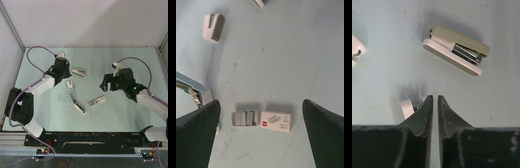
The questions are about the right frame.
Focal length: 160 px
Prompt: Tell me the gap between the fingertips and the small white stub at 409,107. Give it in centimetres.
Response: Approximately 10.5 cm

